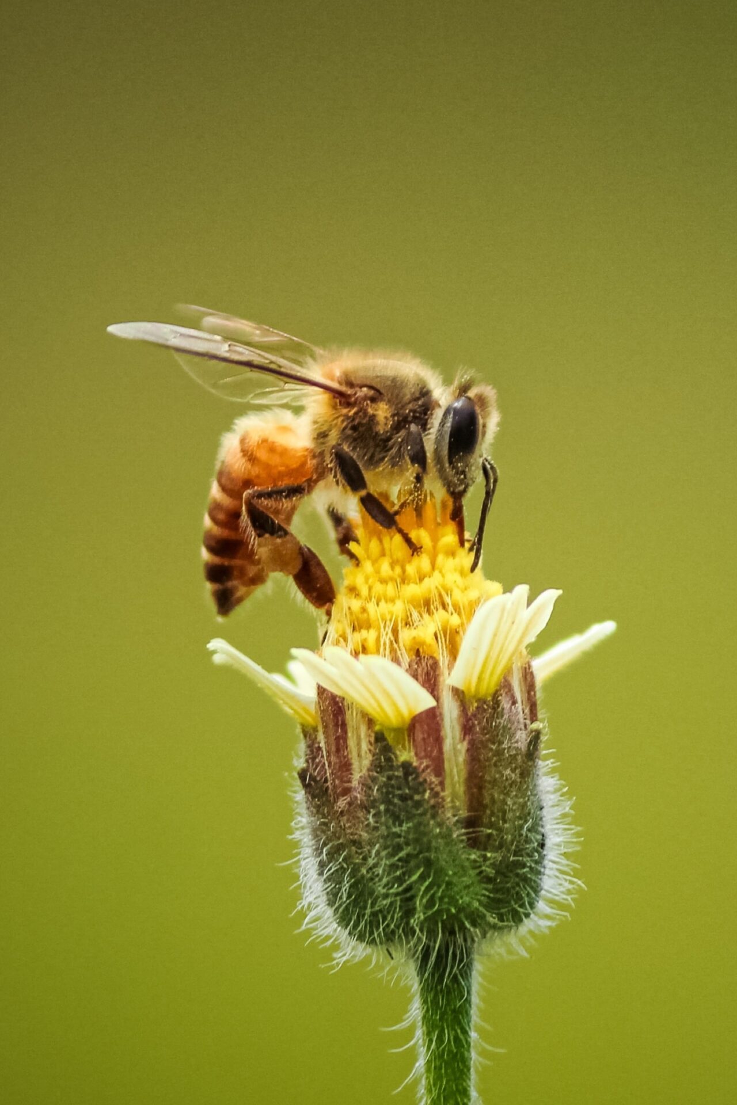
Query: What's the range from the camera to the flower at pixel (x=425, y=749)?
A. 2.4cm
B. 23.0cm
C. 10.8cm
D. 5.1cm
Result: D.
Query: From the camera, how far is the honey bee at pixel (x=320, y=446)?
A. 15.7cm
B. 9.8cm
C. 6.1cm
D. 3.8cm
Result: C.
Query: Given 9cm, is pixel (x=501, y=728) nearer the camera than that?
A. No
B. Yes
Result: B.
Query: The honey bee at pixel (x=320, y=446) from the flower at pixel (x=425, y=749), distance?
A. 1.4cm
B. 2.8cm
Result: A.
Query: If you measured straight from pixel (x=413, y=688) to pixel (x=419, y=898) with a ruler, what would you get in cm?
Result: 0.6cm
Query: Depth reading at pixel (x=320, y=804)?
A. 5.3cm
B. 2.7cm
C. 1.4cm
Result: A.
